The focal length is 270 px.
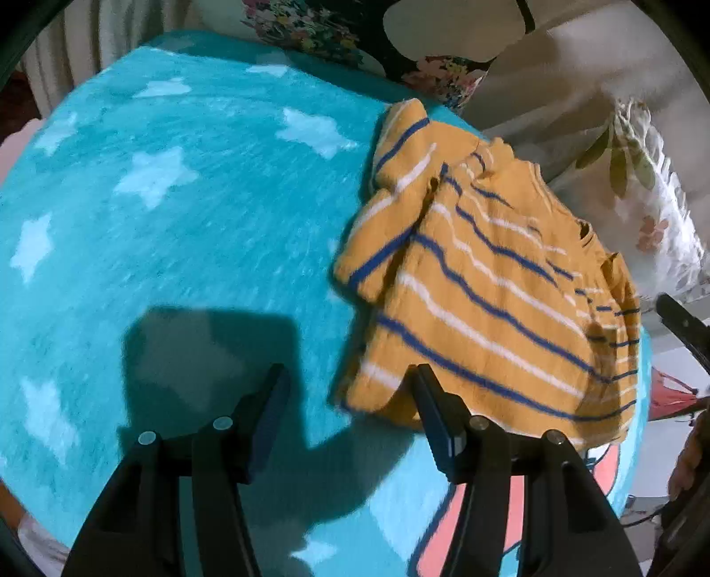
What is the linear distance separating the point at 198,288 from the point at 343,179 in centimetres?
11.1

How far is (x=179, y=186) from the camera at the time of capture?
129mm

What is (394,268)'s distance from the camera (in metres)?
0.132

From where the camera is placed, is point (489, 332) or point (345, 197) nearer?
point (489, 332)

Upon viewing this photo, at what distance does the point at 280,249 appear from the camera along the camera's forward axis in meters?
0.141

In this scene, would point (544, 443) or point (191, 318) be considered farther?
point (191, 318)

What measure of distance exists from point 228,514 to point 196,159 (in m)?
0.179

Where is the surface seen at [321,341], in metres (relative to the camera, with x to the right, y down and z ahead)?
(-0.015, 0.023, 0.135)

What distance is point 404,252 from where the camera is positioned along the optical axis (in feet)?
0.435

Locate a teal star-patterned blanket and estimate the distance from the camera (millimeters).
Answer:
(178, 222), 125 millimeters

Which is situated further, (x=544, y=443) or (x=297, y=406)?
(x=297, y=406)

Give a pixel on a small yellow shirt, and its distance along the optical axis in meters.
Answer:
[492, 289], 0.148 meters

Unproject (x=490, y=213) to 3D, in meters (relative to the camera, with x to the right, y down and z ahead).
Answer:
(0.097, -0.058, 0.168)

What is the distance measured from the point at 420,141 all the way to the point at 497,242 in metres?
0.082

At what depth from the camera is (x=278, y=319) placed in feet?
0.431

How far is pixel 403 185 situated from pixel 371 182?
27mm

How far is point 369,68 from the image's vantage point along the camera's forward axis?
0.196 m

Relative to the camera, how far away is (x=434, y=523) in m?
0.122

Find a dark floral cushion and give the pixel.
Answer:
(355, 40)

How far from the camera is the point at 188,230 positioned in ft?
0.413
